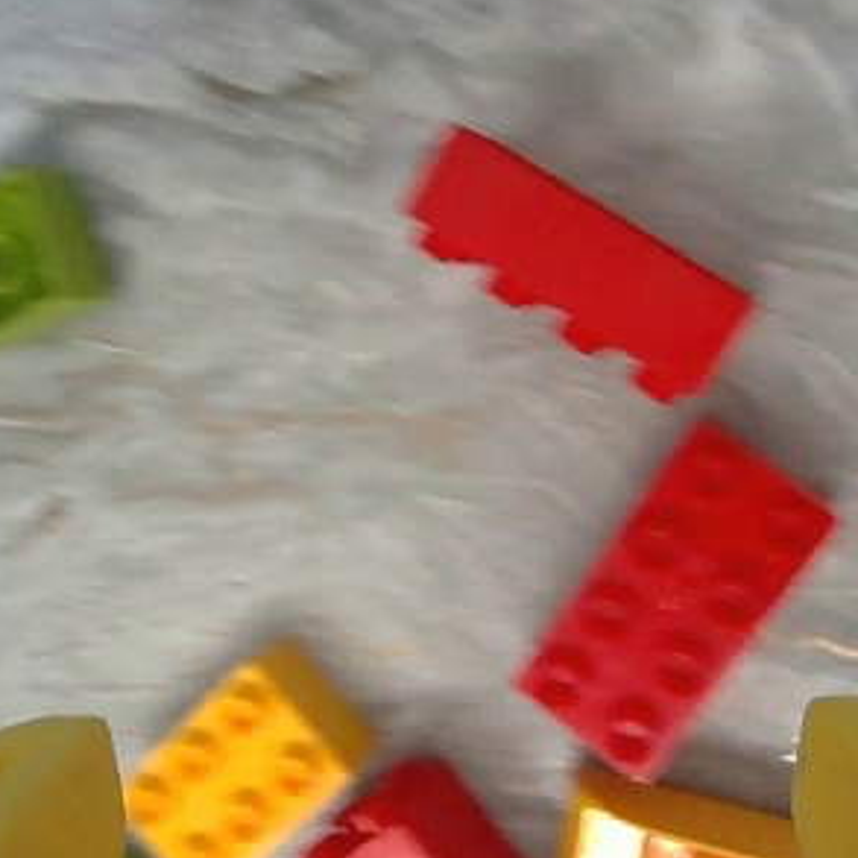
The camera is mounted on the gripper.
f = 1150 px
- If the image is turned a quarter turn counterclockwise, does the studs-up brick seen at x=721, y=534 end up higher or lower than the lime green lego seen at x=19, y=256?
- Higher
- Is it untrue that the lime green lego seen at x=19, y=256 is not left of the studs-up brick seen at x=721, y=534?
- Yes
